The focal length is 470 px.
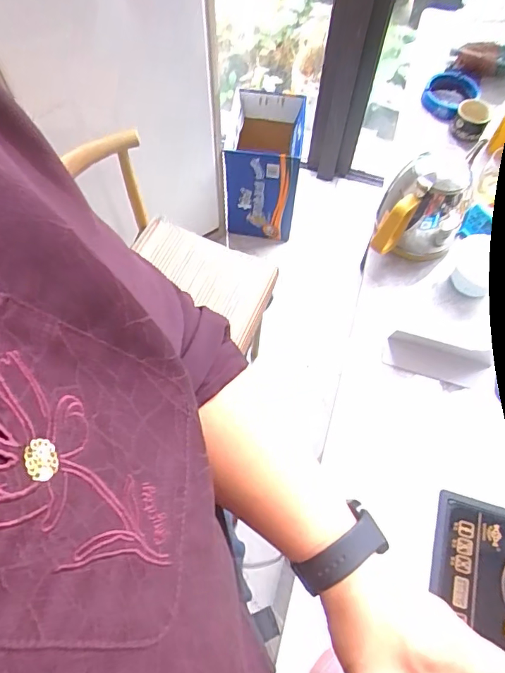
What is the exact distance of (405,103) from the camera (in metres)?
1.642

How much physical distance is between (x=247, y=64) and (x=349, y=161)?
57.9cm

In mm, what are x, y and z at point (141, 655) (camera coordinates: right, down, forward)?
(-35, 100, 146)

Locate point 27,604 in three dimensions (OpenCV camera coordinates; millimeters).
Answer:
(-61, 72, 126)

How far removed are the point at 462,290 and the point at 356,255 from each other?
1300 millimetres

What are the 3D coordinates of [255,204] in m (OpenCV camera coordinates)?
(0.010, -0.433, 1.528)

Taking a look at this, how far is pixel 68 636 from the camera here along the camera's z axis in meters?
0.133

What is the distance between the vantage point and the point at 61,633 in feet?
0.431

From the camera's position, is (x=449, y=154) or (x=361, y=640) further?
(x=449, y=154)

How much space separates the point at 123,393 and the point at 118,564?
5.8 centimetres

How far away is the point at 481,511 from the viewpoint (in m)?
0.589

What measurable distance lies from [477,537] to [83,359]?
1.917ft

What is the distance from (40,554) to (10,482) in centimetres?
2.2

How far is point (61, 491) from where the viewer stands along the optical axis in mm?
141

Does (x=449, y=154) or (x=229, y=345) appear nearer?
(x=229, y=345)

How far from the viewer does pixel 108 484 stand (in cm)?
15.5

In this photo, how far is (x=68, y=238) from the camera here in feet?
0.502

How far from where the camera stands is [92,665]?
5.41 inches

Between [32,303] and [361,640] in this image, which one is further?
[361,640]

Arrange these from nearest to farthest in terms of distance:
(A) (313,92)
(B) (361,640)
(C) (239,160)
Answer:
(B) (361,640) < (C) (239,160) < (A) (313,92)

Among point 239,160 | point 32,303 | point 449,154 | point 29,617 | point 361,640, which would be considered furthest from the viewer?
point 239,160

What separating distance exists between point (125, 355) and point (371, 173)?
188.4 cm

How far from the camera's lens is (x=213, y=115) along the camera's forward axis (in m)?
1.417
